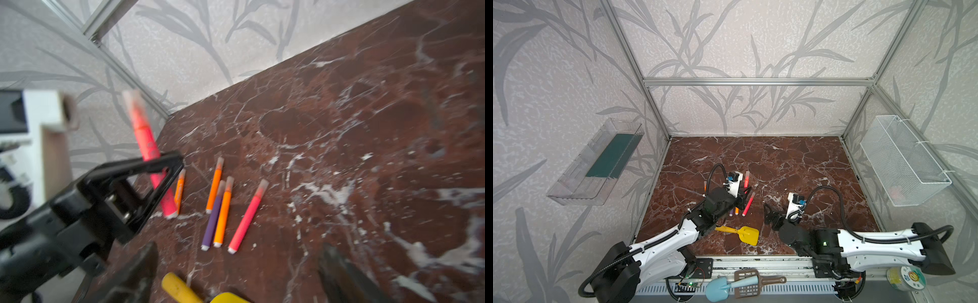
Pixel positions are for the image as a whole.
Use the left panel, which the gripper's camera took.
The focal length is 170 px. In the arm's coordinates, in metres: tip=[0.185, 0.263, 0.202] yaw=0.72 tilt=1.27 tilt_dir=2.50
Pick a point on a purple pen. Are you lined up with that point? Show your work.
Purple pen: pixel (213, 220)
Where the gripper would land if it went straight down: (317, 288)
Gap right in the picture: about -0.163 m
Gap up in the picture: about 0.111 m
Picture right, in the arm's axes = (cos(yaw), sin(yaw)) = (cos(0.72), sin(0.72)) = (0.752, 0.659)
Picture up, in the arm's axes = (-sin(yaw), cos(yaw)) = (-0.659, 0.752)
Move = gap right * picture right + gap up * picture up = -0.163 * (0.752, 0.659) + 0.111 * (-0.659, 0.752) = (-0.196, -0.024) m
Goal = tip + move = (0.185, 0.263) + (-0.196, -0.024) = (-0.011, 0.239) m
Length of the move = sqrt((-0.196)^2 + (-0.024)^2) = 0.197 m
Lined up (within 0.02 m)? 0.197 >= 0.02, so no
